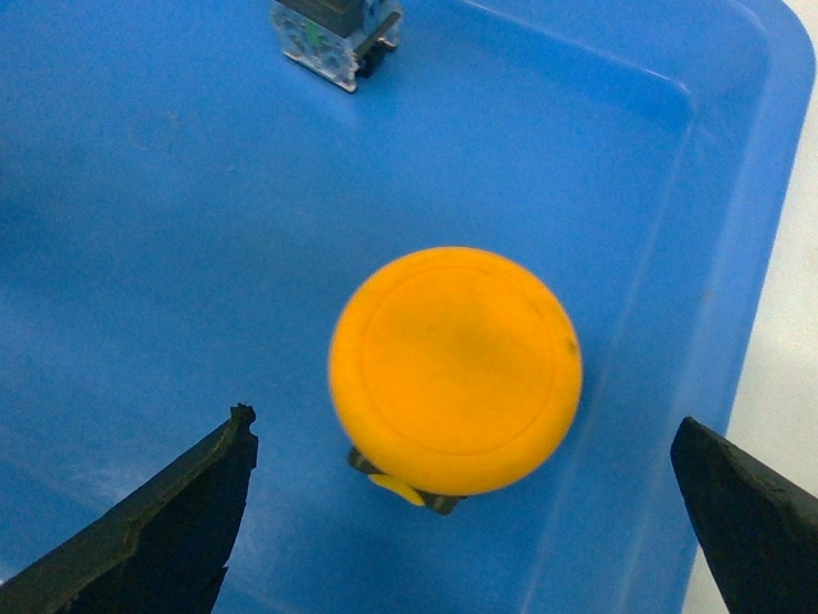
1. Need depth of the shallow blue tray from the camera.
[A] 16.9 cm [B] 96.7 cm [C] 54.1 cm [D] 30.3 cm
A
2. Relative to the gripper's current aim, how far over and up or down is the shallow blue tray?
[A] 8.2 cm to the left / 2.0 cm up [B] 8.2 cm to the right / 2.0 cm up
A
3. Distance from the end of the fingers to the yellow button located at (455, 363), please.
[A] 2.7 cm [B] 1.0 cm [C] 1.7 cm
A
